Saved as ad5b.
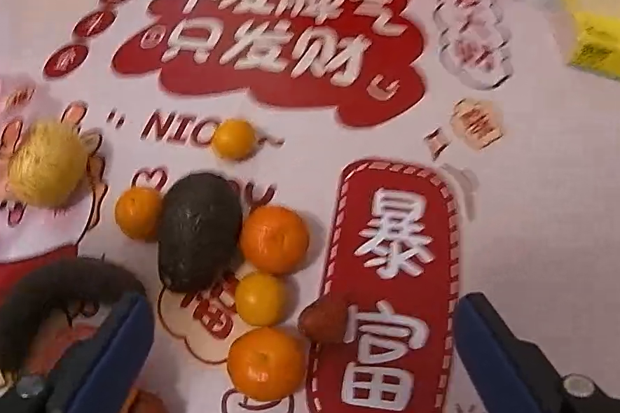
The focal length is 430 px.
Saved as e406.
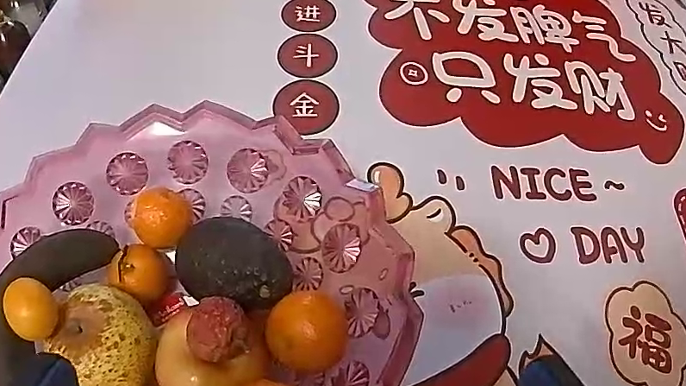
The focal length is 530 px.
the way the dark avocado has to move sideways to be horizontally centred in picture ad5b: right.
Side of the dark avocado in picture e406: left.
